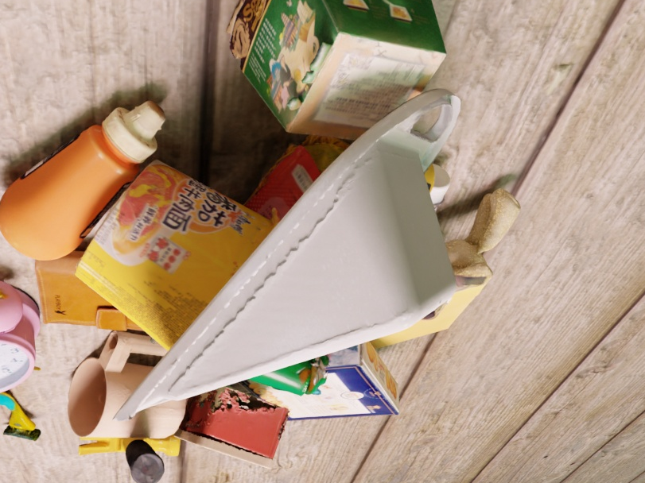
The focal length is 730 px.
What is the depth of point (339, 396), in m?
0.856
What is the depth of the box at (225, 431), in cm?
81.4
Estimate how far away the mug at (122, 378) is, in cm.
80.3
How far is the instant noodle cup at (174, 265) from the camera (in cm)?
56.7
